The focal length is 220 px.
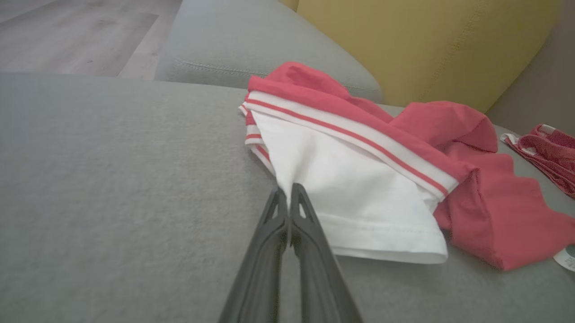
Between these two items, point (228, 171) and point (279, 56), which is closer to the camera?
point (228, 171)

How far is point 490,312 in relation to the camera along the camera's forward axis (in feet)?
0.449

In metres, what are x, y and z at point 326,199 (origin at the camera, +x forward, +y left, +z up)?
(0.133, -0.024, -0.017)

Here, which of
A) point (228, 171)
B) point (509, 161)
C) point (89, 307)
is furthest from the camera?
point (509, 161)

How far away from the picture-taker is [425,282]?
0.140m

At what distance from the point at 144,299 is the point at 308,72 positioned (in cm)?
21.7

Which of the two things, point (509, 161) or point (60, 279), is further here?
point (509, 161)

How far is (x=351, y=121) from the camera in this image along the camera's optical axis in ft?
0.544

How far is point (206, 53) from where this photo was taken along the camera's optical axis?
432 millimetres

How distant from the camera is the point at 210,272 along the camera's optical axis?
11.6cm

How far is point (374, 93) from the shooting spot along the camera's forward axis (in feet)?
1.901

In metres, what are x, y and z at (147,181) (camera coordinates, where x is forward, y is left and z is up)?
(0.147, 0.095, -0.006)

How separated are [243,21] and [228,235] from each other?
2.151ft

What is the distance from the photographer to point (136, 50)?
115.6 cm

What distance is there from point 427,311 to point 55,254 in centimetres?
20.8

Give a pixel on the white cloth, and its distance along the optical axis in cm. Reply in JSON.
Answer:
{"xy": [359, 188], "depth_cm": 14.2}

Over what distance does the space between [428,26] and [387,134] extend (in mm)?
553

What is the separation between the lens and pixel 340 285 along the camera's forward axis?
0.059 meters
